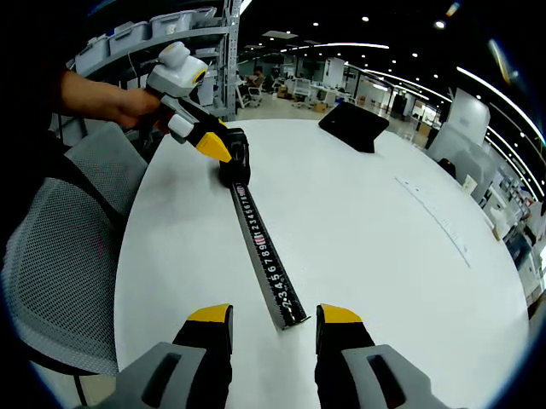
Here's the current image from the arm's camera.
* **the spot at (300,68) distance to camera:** 400 centimetres.
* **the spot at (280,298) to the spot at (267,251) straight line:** 6 centimetres.
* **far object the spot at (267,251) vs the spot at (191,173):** The spot at (191,173).
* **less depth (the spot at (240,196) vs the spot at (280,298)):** The spot at (280,298).
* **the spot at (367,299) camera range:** 17 centimetres.
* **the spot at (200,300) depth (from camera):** 16 centimetres.
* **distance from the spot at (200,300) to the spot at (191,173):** 24 centimetres.
